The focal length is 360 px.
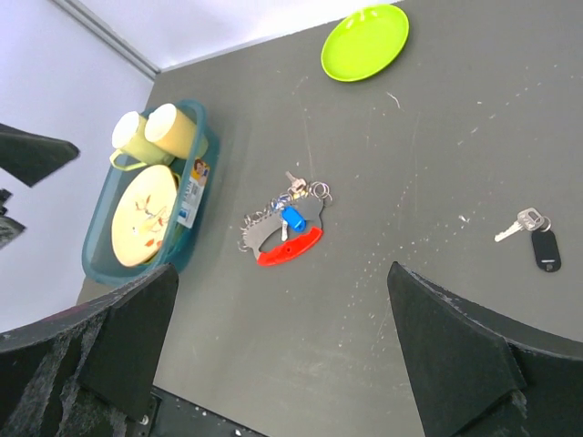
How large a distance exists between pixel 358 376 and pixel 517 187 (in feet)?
0.967

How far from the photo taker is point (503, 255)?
1.305ft

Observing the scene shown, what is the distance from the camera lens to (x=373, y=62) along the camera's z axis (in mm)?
580

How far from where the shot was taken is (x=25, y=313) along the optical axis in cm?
76.3

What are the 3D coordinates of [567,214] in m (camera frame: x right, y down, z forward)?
(0.298, -0.008, 0.380)

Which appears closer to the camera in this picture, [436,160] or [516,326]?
[516,326]

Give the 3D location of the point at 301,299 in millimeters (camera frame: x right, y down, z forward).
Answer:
(15, 112, 509)

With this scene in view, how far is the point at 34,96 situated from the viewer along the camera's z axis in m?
0.766

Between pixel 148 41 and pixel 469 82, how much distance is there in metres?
0.772

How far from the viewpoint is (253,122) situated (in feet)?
2.266

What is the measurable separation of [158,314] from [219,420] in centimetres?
46.4

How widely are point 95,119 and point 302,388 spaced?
79.9cm

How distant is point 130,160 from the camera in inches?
29.90

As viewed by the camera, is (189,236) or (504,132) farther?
(189,236)

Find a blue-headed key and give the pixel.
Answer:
(291,219)

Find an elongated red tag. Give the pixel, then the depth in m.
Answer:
[290, 248], 0.546 m

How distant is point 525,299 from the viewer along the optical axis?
374 mm

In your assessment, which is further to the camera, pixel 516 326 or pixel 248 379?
pixel 248 379

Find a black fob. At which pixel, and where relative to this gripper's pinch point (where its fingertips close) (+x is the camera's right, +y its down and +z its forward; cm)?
[547,251], offset (27.6, 1.2, 22.6)

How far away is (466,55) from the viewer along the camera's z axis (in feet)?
1.654
